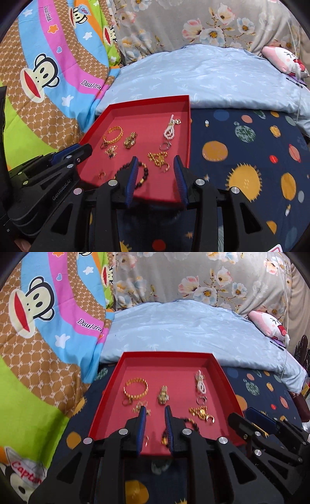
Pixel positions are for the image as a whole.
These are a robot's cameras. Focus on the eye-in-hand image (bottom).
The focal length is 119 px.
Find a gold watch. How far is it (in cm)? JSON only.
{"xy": [164, 396], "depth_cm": 23.7}
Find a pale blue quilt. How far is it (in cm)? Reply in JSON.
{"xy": [184, 333], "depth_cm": 41.9}
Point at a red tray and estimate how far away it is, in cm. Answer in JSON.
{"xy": [112, 386], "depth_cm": 23.3}
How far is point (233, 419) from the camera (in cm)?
11.1
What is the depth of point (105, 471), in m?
0.042
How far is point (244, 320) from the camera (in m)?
0.756
